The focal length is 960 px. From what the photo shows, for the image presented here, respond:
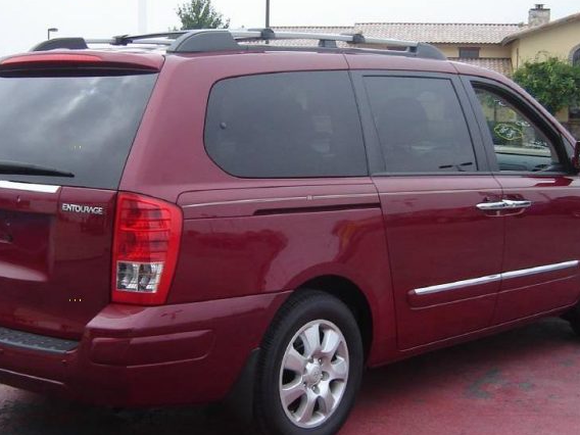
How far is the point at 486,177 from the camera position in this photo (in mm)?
5267

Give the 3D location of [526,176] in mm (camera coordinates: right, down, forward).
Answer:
(1360, -237, 5566)

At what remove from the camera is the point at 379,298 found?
457 cm

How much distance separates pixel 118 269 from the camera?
3715 mm

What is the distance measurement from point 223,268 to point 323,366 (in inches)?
31.3

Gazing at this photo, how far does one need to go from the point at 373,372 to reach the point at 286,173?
1.92 m

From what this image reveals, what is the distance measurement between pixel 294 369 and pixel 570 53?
45.5 meters

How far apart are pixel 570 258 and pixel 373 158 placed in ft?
5.98

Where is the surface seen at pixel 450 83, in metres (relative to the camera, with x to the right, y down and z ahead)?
(0.88, -0.74, 5.32)

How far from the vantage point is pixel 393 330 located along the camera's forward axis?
185 inches

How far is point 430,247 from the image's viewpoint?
4.82 metres

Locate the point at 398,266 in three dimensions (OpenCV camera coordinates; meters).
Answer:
(0.53, 0.23, 4.65)

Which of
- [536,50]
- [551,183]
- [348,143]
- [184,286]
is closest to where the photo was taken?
[184,286]

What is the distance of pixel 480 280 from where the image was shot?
16.9ft

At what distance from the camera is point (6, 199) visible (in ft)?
13.0

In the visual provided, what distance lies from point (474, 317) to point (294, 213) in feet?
5.10

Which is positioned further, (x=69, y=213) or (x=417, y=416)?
(x=417, y=416)

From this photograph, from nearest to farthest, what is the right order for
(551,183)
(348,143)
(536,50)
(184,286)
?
(184,286) → (348,143) → (551,183) → (536,50)

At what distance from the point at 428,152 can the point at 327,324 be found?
1.20 m

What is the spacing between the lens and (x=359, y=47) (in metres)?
5.55

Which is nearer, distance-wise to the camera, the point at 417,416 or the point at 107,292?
the point at 107,292

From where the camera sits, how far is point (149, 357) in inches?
145

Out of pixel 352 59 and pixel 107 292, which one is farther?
pixel 352 59
